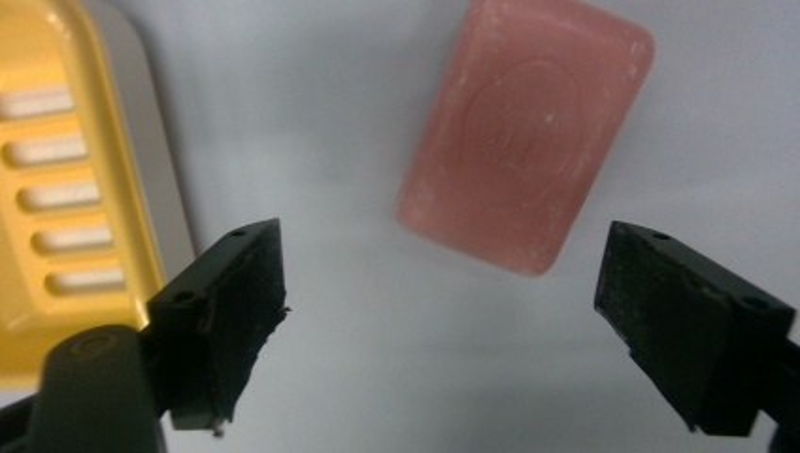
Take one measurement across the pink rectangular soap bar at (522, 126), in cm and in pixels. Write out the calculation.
Physical size: about 5.1 cm
Edge pixels: (439, 94), (604, 158)
Size in pixels = sqrt((604 - 439)^2 + (158 - 94)^2) = 177 px
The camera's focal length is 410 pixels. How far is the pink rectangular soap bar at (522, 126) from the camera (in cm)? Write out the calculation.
Depth = focal length * physical size / size in pixels = 410 * 5.1 / 177 = 11.8 cm
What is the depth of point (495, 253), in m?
0.125
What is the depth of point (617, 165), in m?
0.143
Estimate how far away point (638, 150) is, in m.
0.141
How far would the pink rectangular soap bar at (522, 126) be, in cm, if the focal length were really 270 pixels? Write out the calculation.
Depth = focal length * physical size / size in pixels = 270 * 5.1 / 177 = 7.8 cm
